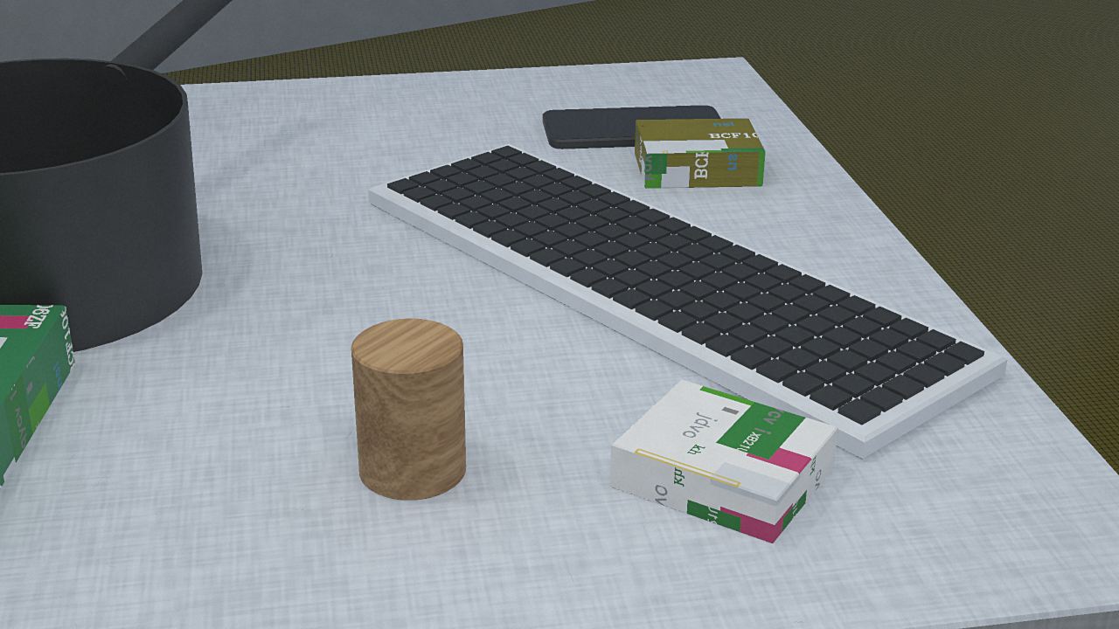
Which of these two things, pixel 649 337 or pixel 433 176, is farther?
pixel 433 176

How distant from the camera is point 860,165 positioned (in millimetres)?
2864

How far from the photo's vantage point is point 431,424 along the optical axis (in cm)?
72.3

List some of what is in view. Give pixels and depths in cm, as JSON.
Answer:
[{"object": "phone", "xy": [610, 124], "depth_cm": 118.1}, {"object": "cylinder", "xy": [409, 408], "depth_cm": 71.5}]

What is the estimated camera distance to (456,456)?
74.5 cm

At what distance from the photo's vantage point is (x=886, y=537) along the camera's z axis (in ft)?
2.36

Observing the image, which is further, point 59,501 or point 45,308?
point 45,308

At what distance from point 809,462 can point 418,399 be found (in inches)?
7.55

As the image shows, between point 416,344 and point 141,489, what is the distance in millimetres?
158

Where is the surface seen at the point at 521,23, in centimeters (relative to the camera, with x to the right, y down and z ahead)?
(-9.3, -71.0, 365.0)

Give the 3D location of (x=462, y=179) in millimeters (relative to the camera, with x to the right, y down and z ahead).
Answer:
(-68, -95, 1058)

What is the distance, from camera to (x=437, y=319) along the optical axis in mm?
909

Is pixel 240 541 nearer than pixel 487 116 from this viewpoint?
Yes

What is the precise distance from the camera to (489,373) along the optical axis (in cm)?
85.2

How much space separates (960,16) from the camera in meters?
3.73

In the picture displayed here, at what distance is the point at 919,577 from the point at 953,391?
0.513ft

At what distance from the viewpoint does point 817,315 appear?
0.89 m

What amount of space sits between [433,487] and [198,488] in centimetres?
11.8
